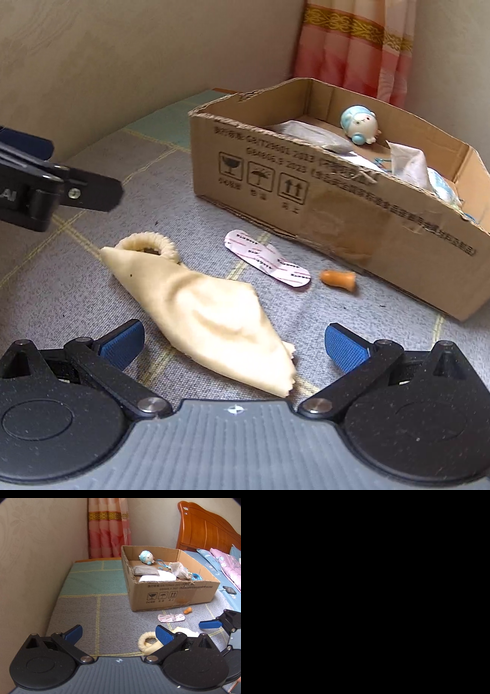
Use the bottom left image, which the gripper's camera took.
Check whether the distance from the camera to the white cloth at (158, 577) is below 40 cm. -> yes
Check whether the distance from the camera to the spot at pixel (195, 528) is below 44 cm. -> no
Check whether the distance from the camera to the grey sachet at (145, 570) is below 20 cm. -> no
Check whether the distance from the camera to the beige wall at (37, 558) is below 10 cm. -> no
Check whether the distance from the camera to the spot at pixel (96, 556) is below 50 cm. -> no
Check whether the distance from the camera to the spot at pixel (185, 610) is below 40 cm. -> yes
